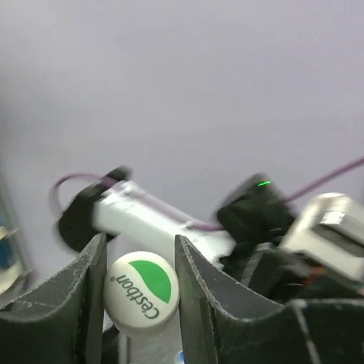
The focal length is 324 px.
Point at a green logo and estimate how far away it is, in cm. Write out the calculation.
Pixel: (157, 278)
Edges: (141, 260), (169, 298)
Apparent span = √((169 - 141)² + (298 - 260)²) = 47 px
Physical span ≈ 1.8 cm
Distance = focal length × physical span / apparent span = 324 × 1.8 / 47 = 12.4 cm
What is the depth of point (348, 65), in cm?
73.4
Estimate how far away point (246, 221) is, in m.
0.330
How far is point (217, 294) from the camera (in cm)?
8.2
